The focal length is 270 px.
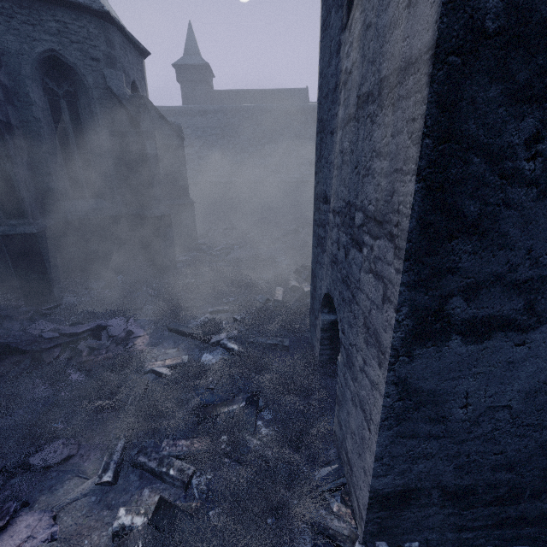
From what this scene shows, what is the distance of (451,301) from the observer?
5.96ft

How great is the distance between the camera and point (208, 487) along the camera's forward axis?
3129mm

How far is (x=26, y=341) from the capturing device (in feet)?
16.9

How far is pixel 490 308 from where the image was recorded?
1843 millimetres

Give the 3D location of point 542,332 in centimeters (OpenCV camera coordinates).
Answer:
(188, 41, 192)

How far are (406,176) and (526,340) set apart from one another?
1.47 metres

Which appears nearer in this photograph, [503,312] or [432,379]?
[503,312]

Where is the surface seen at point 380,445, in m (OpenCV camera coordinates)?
(0.87, 1.40, 2.23)

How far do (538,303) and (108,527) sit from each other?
4.47 metres

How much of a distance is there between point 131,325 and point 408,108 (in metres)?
6.92

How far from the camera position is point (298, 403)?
3.97m

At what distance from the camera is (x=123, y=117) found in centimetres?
779

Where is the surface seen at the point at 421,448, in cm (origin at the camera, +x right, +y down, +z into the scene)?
(122, 144, 225)

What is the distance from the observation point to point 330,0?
3.39 meters

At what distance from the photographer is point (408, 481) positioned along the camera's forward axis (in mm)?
2381

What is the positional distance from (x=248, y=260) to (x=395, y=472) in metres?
8.77

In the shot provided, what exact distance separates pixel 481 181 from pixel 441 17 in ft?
2.76

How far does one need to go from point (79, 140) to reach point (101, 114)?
1008mm

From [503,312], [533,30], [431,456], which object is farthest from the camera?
[431,456]

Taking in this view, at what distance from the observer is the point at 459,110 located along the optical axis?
57.0 inches

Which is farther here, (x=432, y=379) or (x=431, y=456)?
(x=431, y=456)

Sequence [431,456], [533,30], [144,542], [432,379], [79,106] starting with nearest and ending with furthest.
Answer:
[533,30], [432,379], [431,456], [144,542], [79,106]

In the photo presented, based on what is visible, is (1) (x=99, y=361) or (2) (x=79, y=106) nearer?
(1) (x=99, y=361)
